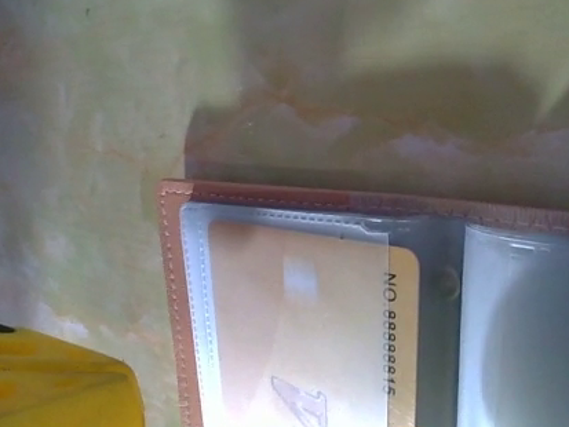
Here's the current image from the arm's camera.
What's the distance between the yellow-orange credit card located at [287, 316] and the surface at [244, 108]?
4.9 cm
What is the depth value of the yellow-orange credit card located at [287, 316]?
11.7 cm
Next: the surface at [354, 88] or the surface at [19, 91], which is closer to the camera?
the surface at [354, 88]
